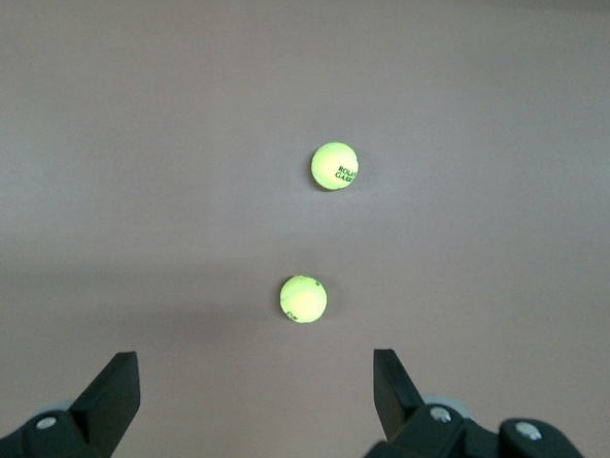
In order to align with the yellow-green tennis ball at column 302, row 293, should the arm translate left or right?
In the photo, the yellow-green tennis ball at column 302, row 293 is found to the right of the gripper.
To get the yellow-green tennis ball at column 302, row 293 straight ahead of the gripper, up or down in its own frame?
For pointing at the yellow-green tennis ball at column 302, row 293, the required vertical shift in the end effector's frame is down.
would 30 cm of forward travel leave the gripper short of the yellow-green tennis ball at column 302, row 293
Yes
